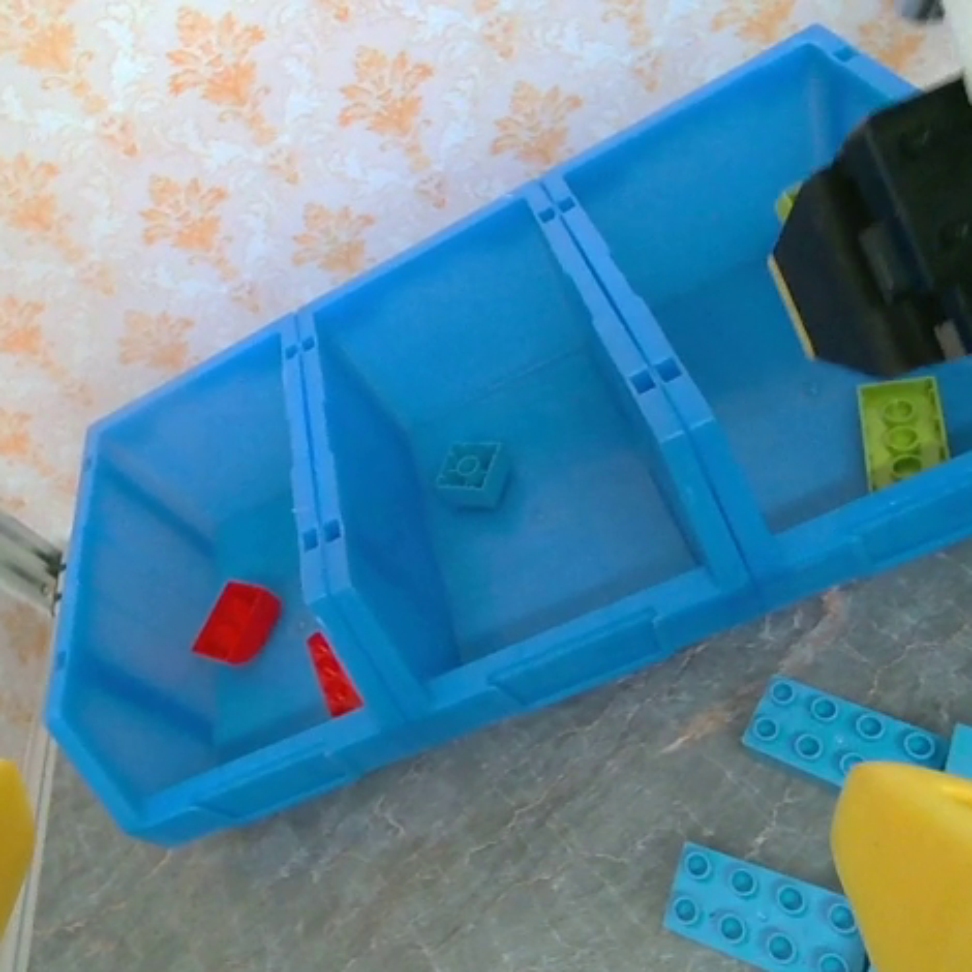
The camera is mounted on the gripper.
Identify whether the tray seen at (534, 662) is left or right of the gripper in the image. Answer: right
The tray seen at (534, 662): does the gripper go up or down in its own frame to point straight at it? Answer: down
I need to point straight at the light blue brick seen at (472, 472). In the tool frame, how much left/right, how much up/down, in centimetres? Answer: right 2.3 centimetres, down 11.2 centimetres
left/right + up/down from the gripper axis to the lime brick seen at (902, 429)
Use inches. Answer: right 8.3 inches, down 2.3 inches
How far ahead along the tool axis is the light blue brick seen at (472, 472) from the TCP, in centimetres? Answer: 34.5 centimetres
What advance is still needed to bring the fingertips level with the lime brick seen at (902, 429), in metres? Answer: 0.273 metres
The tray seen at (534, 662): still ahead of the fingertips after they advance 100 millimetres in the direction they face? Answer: yes
